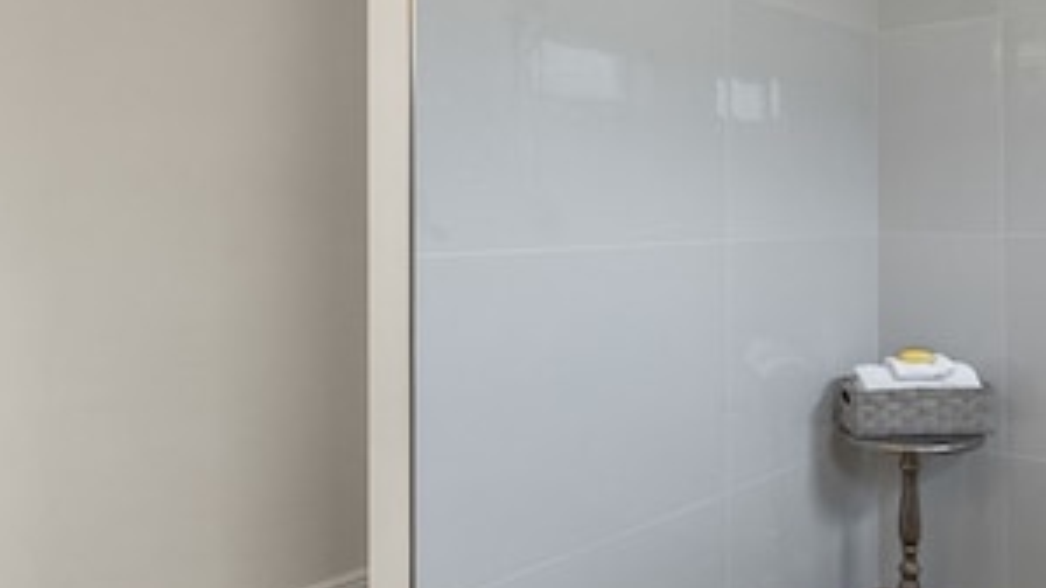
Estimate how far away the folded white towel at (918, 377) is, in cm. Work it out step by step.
Opposite edges: (853, 375), (979, 375)
Physical span ≈ 27.3 cm
Span in pixels = 979 - 853 = 126 px
Focal length ≈ 940 px
Distance = focal length * physical span / span in pixels = 940 * 27.3 / 126 = 203.7 cm
